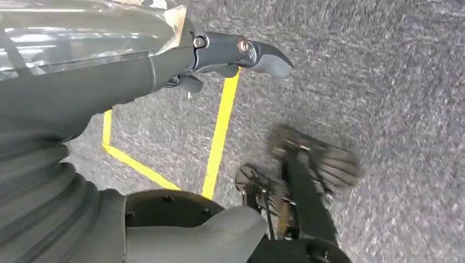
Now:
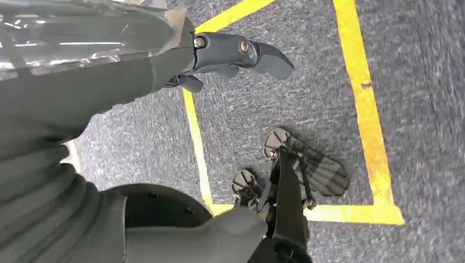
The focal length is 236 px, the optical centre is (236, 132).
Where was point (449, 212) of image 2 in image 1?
[450, 163]
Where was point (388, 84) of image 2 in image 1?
[364, 54]
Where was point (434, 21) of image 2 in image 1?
out of view
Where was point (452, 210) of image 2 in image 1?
[453, 161]
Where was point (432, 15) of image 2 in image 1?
out of view
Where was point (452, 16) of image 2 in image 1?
out of view
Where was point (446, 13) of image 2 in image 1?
out of view
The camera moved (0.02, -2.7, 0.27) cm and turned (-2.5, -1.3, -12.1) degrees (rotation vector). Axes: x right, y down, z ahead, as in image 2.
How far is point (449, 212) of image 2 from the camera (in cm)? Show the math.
Match in image 1: (450, 163)
Lens distortion: small
With the camera's turn undone = (450, 163) rotated by (2.5, 1.3, 12.1) degrees = (448, 198)
Parallax in y = 198 − 212 = -14 px
Pixels from centre = 198 − 132 = 66 px
Depth = (focal length × move down − pixels from centre × move ahead) / parallax = (236 × (-2.7) − 66 × 0.27) / (-14) = (-637.2 − 17.82) / (-14) = -655.02 / (-14) = 46.8 cm
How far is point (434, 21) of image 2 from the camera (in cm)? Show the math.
Match in image 1: out of view, so can't triangulate
Depth by eye ≈ 44.7 cm
